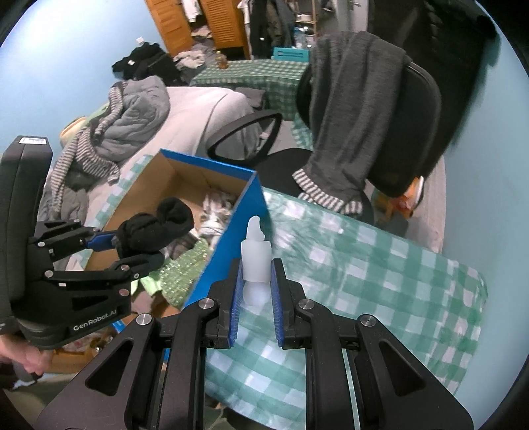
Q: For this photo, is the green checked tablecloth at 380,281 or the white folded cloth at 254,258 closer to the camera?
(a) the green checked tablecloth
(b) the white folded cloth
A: b
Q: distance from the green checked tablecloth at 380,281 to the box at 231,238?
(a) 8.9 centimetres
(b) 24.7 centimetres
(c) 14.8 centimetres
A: b
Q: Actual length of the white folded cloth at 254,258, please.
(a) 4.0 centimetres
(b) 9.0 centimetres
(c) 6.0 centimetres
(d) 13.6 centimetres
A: c
